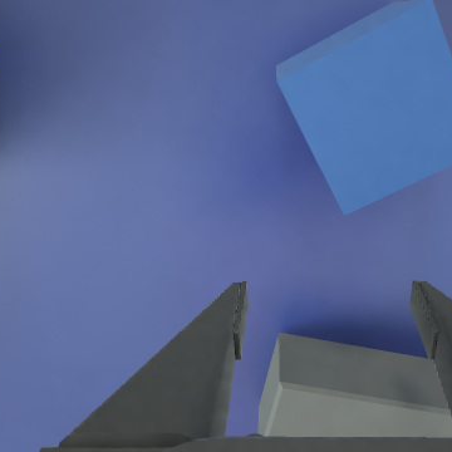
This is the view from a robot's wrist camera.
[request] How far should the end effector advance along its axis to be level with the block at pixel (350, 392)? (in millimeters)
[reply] ~9 millimeters
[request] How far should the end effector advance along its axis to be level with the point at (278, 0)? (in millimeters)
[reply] ~45 millimeters
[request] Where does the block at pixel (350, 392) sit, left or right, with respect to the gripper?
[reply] right
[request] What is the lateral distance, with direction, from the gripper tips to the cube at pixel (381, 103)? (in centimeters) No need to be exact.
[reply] 1 centimeter right
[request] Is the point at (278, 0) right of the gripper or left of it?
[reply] left
